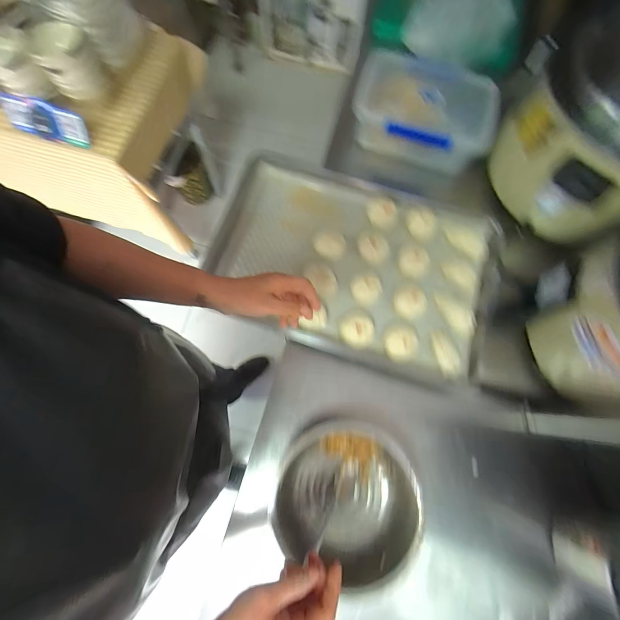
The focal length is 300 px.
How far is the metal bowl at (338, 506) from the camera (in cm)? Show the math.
Edges: (347, 418), (347, 592)
Physical size: about 29.6 cm
Size in pixels = 592 - 418 = 174 px
Distance = focal length * physical size / size in pixels = 300 * 29.6 / 174 = 51.0 cm
